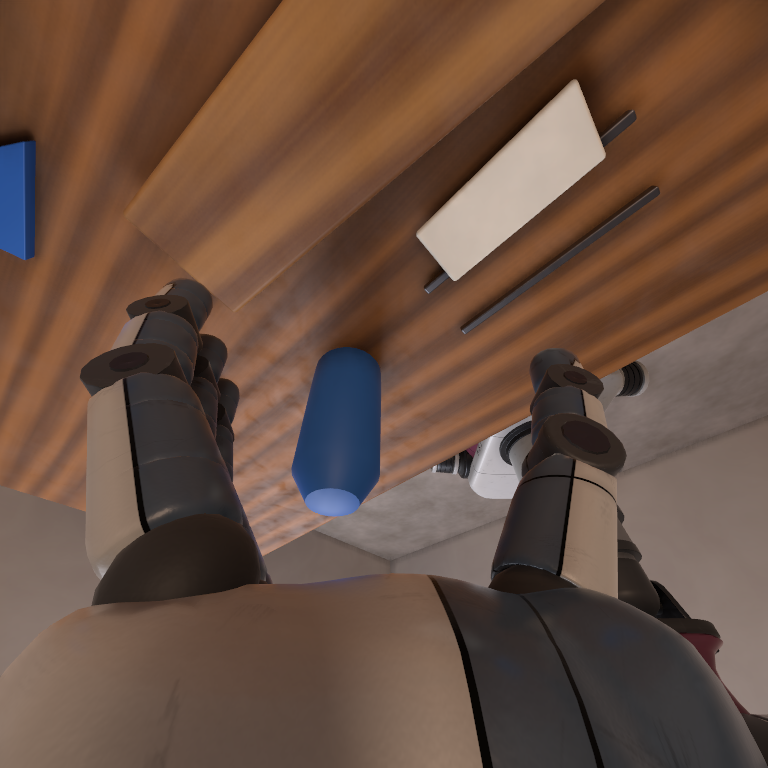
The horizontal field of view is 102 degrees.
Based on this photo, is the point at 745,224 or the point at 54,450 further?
the point at 54,450

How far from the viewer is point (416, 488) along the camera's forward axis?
1.944m

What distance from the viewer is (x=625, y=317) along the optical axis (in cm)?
31.4

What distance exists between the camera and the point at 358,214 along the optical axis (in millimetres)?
251

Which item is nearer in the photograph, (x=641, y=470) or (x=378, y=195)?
(x=378, y=195)

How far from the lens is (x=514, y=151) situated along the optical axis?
21.1 centimetres

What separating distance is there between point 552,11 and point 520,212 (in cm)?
9.9

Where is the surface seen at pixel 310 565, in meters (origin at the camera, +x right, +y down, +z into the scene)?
(-0.508, 1.254, 2.115)

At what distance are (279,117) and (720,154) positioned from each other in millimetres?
318

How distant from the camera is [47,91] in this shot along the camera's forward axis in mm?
202

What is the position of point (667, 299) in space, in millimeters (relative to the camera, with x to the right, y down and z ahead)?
(280, -83, 302)

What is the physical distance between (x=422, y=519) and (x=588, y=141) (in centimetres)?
230.7

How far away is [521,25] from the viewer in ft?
0.546

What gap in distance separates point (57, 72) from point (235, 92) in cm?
12.5

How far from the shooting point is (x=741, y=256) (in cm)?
27.6

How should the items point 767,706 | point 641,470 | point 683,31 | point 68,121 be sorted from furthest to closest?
point 641,470
point 767,706
point 68,121
point 683,31

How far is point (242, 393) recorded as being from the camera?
1.230ft

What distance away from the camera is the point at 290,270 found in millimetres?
280

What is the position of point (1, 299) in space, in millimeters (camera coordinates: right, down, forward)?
(-367, -81, 294)

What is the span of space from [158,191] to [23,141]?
9.7 cm

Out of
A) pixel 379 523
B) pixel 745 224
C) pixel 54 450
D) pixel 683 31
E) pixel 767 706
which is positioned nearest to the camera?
pixel 683 31

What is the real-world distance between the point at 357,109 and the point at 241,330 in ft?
0.714

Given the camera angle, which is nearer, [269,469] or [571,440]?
[571,440]
